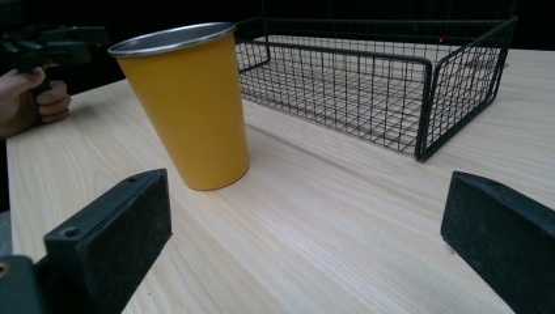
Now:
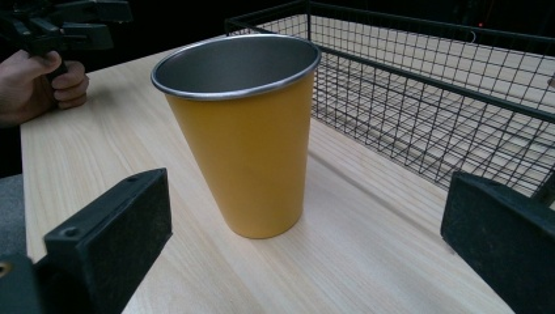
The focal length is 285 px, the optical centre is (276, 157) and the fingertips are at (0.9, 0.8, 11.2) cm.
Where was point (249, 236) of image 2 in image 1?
[201, 188]
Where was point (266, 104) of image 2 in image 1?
[195, 58]
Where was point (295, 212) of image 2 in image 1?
[239, 166]
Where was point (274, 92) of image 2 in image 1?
[199, 46]
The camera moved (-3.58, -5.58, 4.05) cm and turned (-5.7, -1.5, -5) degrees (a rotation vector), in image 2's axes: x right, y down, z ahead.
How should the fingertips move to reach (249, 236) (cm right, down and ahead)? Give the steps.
In image 1: (201, 188)
Lens distortion: small
Corrected for the turn = (201, 188) rotated by (5.7, 1.5, 5) degrees = (208, 153)
Parallax in y = 153 - 236 = -83 px
Pixels from centre = 153 - 157 = -4 px
Depth = (focal length * move down - pixels from centre * move ahead) / parallax = (285 * (-5.58) - (-4) * 4.05) / (-83) = (-1590.3 - (-16.2)) / (-83) = -1574.1 / (-83) = 19.0 cm
Right of the camera = (x - centre x) * depth / focal length = (249 - 276) * 19.0 / 285 = -1.8 cm
Down from the camera = (y - centre y) * depth / focal length = (236 - 157) * 19.0 / 285 = 5.3 cm
From the fingertips = (right, down, depth) - fingertips = (-1.8, 5.3, 19.0) - (0.9, 0.8, 11.2) = (-2.7, 4.5, 7.8) cm
Between the fingers? no
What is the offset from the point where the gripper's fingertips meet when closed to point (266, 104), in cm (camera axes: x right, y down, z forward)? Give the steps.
In image 1: (195, 58)
Lens distortion: small
Corrected for the turn = (195, 58) rotated by (5.7, 1.5, 5) degrees = (210, 19)
Parallax in y = 19 - 104 = -85 px
Pixels from centre = 19 - 157 = -138 px
Depth = (focal length * move down - pixels from centre * move ahead) / parallax = (285 * (-5.58) - (-138) * 4.05) / (-85) = (-1590.3 - (-558.9)) / (-85) = -1031.4 / (-85) = 12.1 cm
Right of the camera = (x - centre x) * depth / focal length = (266 - 276) * 12.1 / 285 = -0.4 cm
Down from the camera = (y - centre y) * depth / focal length = (104 - 157) * 12.1 / 285 = -2.3 cm
From the fingertips = (right, down, depth) - fingertips = (-0.4, -2.3, 12.1) - (0.9, 0.8, 11.2) = (-1.3, -3.1, 0.9) cm
Between the fingers? no
